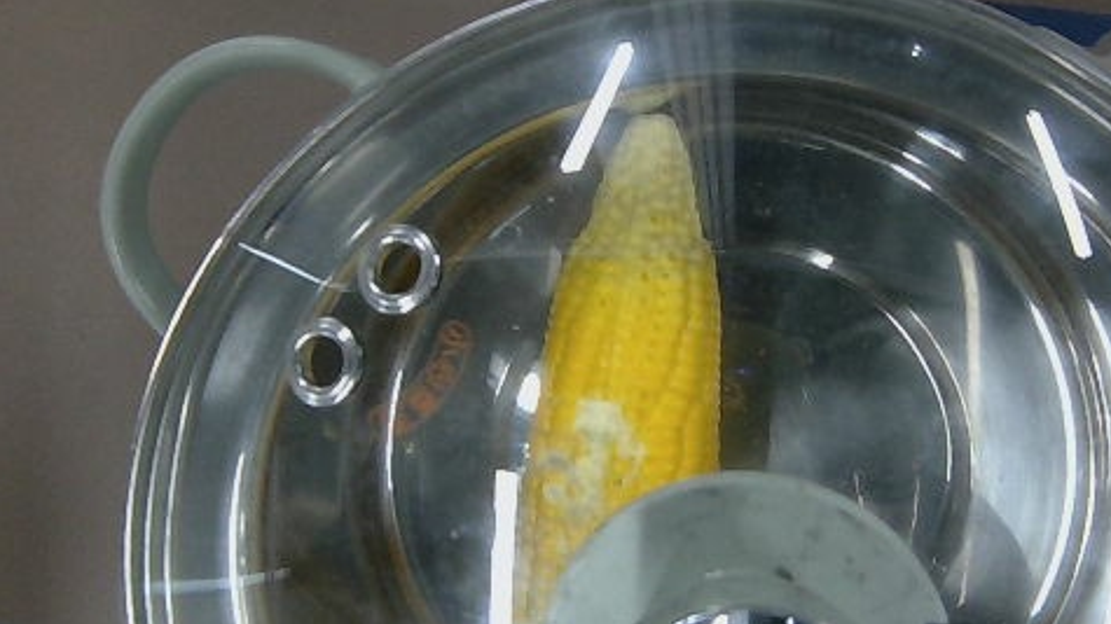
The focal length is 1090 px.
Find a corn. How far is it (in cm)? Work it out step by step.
Pixel: (628, 410)
Edges: (544, 362), (717, 390)
Size in the image = sqrt((717 - 544)^2 + (390 - 362)^2) = 175 px
Physical size ≈ 4.2 cm
Depth = focal length * physical size / size in the image = 1090 * 4.2 / 175 = 26.2 cm
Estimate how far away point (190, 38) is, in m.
0.340
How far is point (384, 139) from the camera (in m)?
0.214
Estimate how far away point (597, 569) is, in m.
0.179
